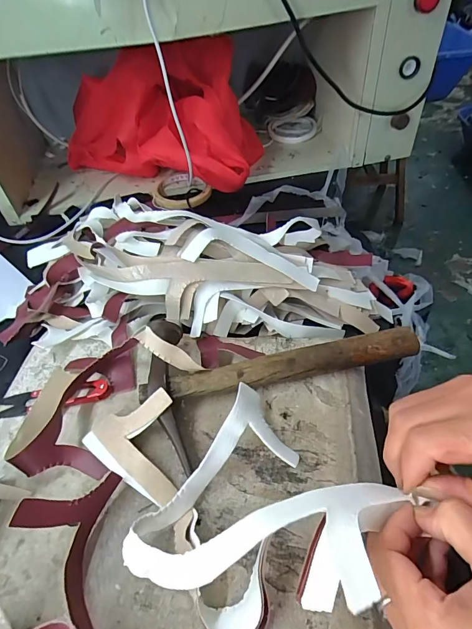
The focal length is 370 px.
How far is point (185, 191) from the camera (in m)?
0.590
